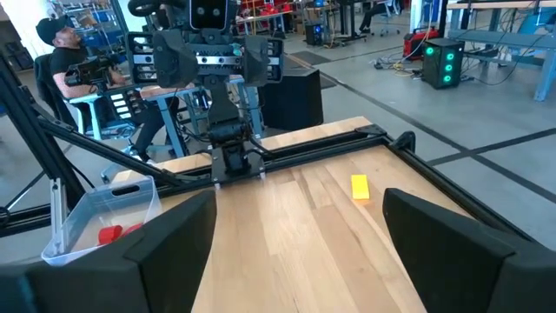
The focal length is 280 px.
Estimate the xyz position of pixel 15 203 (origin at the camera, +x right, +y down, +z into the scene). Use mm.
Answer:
(-2199, 417, 2339)

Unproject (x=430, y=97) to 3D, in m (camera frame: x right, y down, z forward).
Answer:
(1.709, -0.630, 3.123)

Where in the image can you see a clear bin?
[130, 196]

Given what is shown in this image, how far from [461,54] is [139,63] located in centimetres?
370.0

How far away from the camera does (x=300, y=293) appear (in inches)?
15.20

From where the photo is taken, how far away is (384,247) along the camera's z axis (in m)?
0.431

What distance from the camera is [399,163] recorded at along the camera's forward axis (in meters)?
0.622

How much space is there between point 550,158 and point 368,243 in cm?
221.8

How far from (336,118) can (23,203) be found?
115.58 inches

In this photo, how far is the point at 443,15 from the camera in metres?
3.583

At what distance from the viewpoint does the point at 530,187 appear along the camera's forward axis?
5.468 ft

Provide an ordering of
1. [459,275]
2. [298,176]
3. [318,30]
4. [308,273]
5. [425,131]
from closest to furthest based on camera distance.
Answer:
[459,275] → [308,273] → [298,176] → [425,131] → [318,30]

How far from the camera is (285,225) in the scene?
1.663 ft

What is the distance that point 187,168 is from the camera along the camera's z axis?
0.735 metres

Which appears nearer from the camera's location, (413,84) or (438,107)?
(438,107)

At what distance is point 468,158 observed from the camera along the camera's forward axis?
201.5cm

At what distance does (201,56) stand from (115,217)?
44.4 centimetres

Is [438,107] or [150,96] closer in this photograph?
[150,96]
